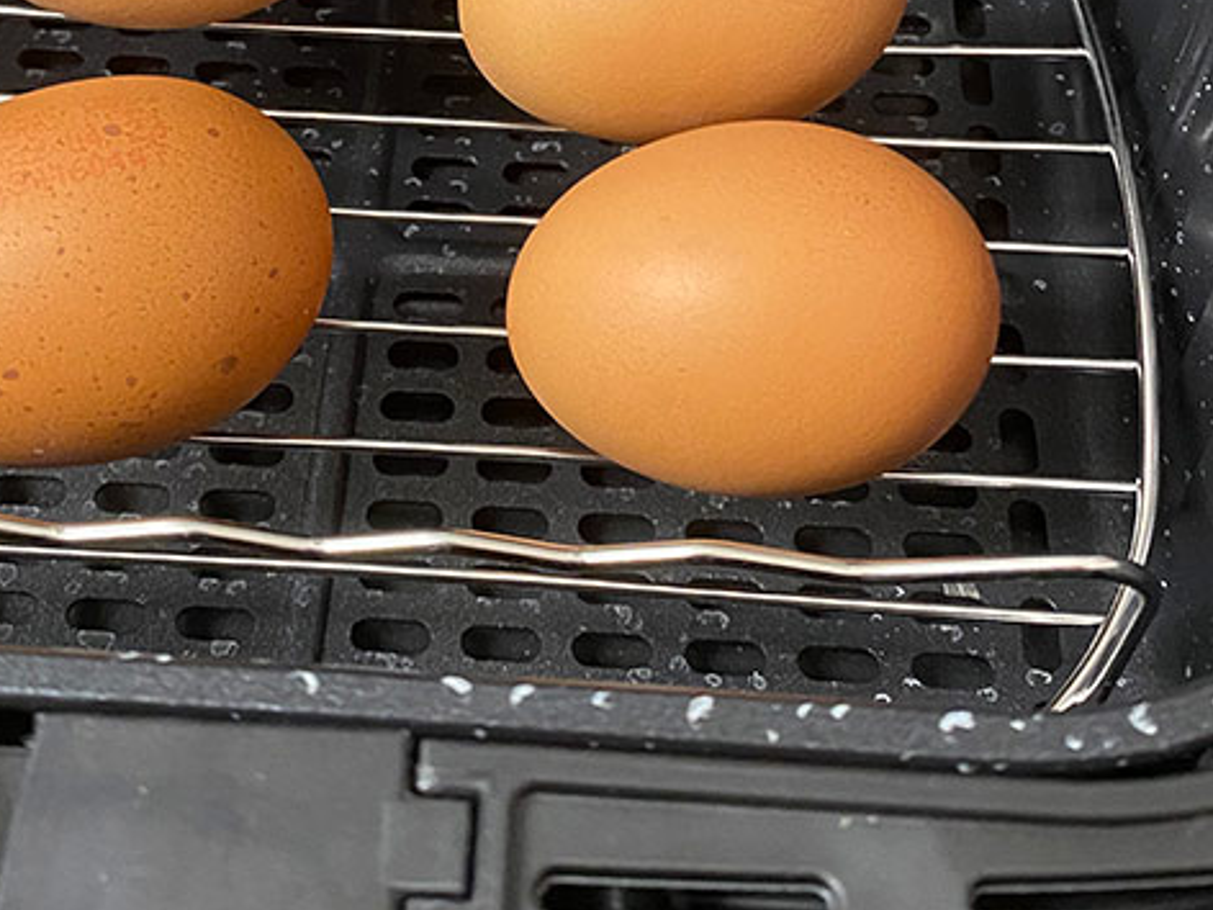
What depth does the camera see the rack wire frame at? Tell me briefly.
Estimated at 13.2 inches.

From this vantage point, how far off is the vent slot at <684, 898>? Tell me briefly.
It's roughly 9.6 inches from the lens.

